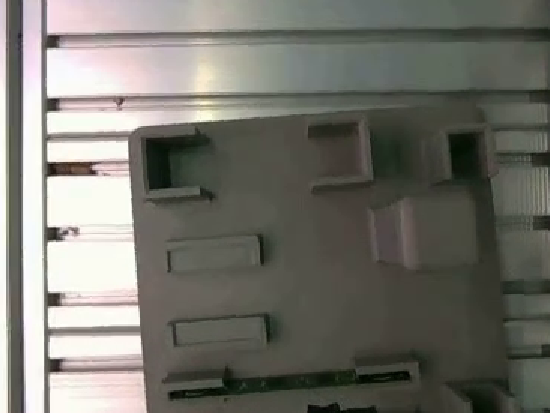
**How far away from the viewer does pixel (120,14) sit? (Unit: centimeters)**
37.1 centimeters

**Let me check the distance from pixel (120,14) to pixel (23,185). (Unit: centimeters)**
12.1 centimeters

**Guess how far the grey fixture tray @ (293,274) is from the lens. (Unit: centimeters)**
35.4 centimeters

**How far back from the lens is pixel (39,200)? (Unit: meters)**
0.368 meters

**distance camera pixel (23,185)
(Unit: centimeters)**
36.8 centimeters

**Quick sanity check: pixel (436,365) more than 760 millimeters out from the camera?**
no

